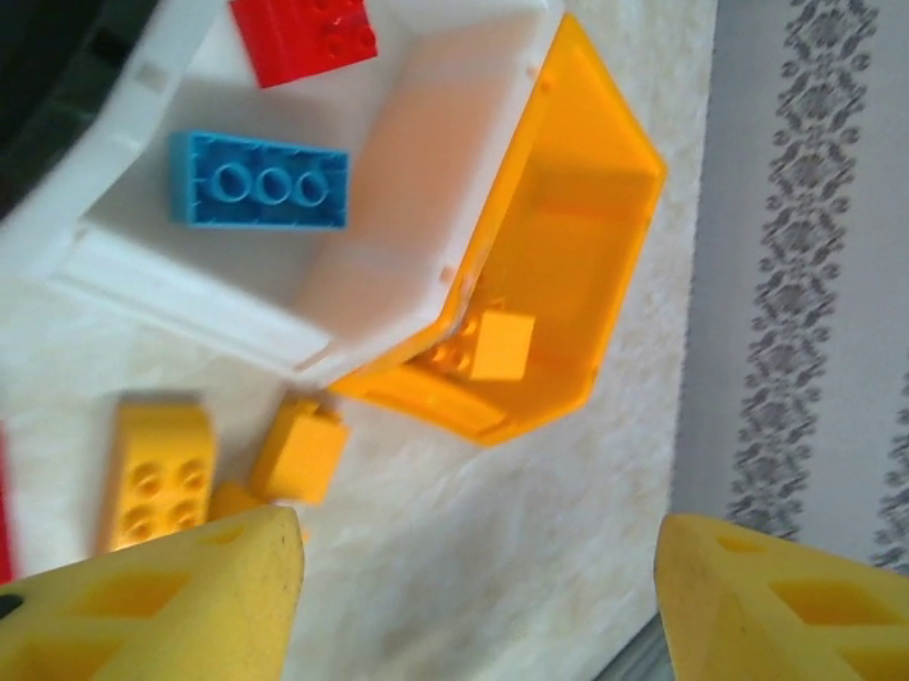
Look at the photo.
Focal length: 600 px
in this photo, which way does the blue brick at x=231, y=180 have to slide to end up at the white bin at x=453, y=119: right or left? right
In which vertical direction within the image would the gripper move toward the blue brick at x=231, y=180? up
